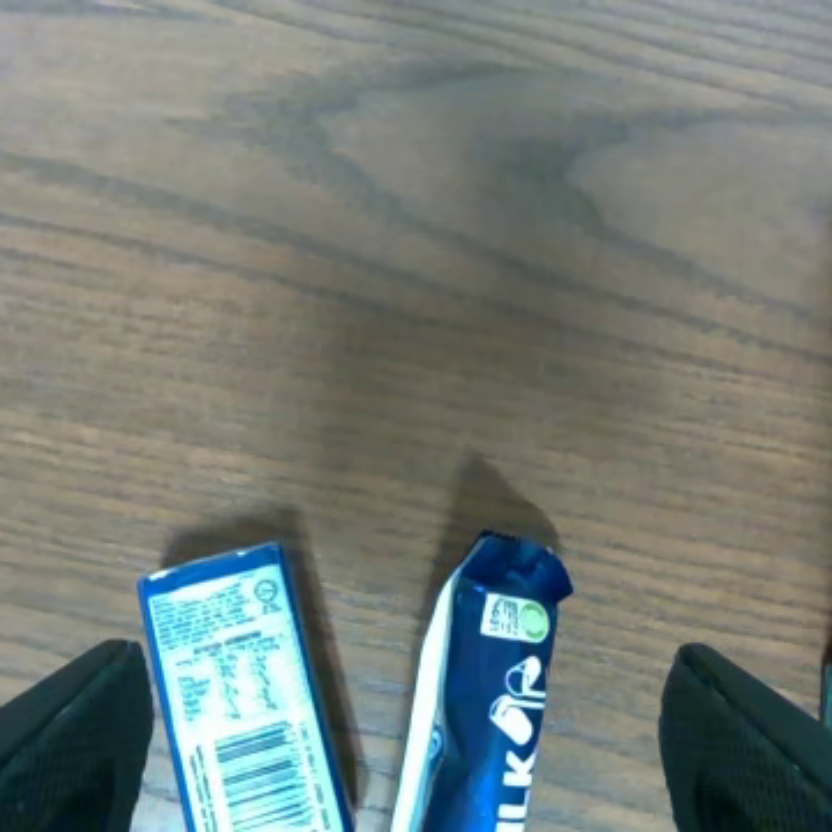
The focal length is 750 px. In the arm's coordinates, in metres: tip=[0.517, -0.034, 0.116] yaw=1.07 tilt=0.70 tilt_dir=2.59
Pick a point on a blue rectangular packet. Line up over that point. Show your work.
Blue rectangular packet: at (495, 620)
Where the gripper would land: (379, 641)
Offset right in the picture ≈ 0.028 m
Offset up in the picture ≈ 0.006 m
Picture right, in the arm's axes = (cos(yaw), sin(yaw)) = (cos(1.07), sin(1.07)) = (0.480, 0.877)
Picture up, in the arm's axes = (-sin(yaw), cos(yaw)) = (-0.877, 0.480)
Move = offset right * picture right + offset up * picture up = 0.028 * (0.480, 0.877) + 0.006 * (-0.877, 0.480) = (0.008, 0.027) m
New position = tip + move = (0.517, -0.034) + (0.008, 0.027) = (0.525, -0.007) m
Distance to move = sqrt(0.008^2 + 0.027^2) = 0.028 m
Lined up already (within 0.02 m)? 0.028 >= 0.02, so no
